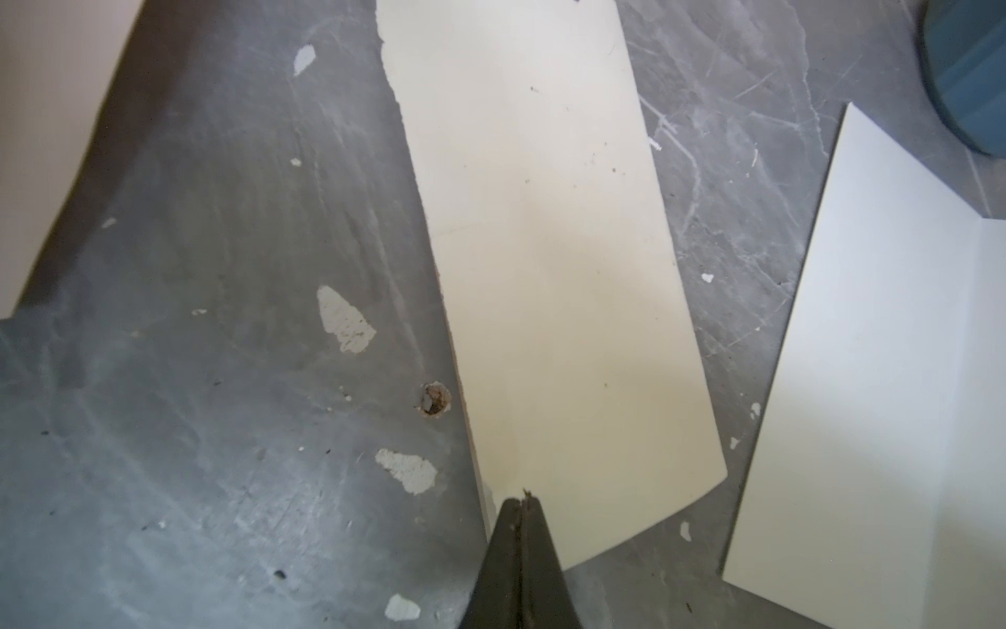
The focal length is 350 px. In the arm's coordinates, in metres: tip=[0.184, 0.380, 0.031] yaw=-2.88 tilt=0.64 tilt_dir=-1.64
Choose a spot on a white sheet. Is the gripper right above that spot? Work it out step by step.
White sheet: pixel (588, 409)
Going straight down, the gripper lands at: (500, 491)
Gap right in the picture ~ 0.032 m
Gap up in the picture ~ 0.024 m
Picture right, in the arm's axes = (cos(yaw), sin(yaw)) = (cos(-2.88), sin(-2.88)) = (-0.966, -0.259)
Picture up, in the arm's axes = (-sin(yaw), cos(yaw)) = (0.259, -0.966)
Move = gap right * picture right + gap up * picture up = 0.032 * (-0.966, -0.259) + 0.024 * (0.259, -0.966) = (-0.025, -0.031) m
Target = tip + move = (0.184, 0.380) + (-0.025, -0.031) = (0.159, 0.349) m
Distance to move = sqrt((-0.025)**2 + (-0.031)**2) = 0.040 m
Lined up (within 0.02 m)? 0.040 >= 0.02, so no
